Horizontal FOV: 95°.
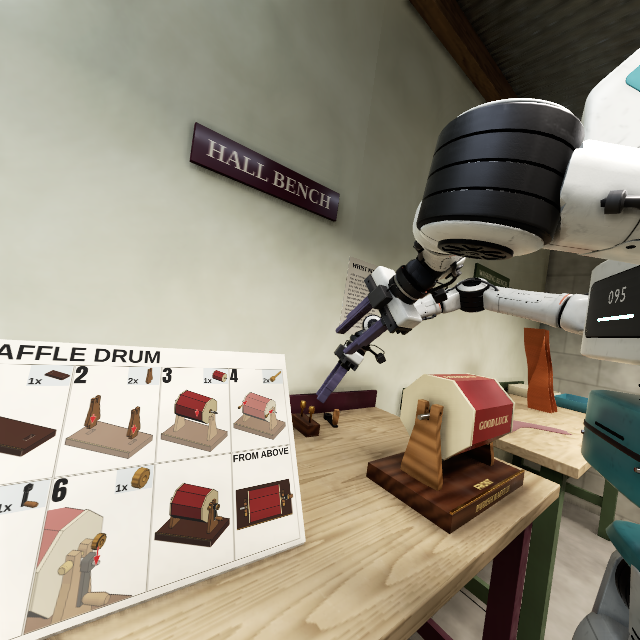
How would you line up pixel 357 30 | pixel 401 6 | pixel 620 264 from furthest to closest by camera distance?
pixel 401 6, pixel 357 30, pixel 620 264

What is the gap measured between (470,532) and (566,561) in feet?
5.975

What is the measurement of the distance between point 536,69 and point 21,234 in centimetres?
228.9

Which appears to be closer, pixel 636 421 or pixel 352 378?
pixel 636 421

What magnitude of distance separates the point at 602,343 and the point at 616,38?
1832mm

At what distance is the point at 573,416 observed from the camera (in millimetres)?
1629

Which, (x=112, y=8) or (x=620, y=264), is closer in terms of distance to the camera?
(x=620, y=264)

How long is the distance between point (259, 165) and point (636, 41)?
1.870 meters

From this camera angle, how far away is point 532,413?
1562mm

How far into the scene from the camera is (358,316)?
62.5 cm

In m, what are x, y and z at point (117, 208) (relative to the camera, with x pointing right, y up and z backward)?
(-0.469, 0.258, -0.680)

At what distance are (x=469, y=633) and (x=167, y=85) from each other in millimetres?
2090

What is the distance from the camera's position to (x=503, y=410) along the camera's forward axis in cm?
66.6

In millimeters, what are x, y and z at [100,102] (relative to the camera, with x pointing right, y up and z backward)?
(-483, 478, -646)

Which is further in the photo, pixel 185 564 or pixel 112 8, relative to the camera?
pixel 112 8

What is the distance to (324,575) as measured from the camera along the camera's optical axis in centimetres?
39.7

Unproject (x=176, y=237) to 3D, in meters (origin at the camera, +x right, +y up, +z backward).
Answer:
(-0.372, 0.214, -0.760)

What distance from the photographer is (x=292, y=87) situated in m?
0.924

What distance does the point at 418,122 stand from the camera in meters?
1.315

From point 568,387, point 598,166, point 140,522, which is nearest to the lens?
point 598,166

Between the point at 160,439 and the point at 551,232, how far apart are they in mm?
472

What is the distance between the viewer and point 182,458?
404 mm

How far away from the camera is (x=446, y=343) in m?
1.627
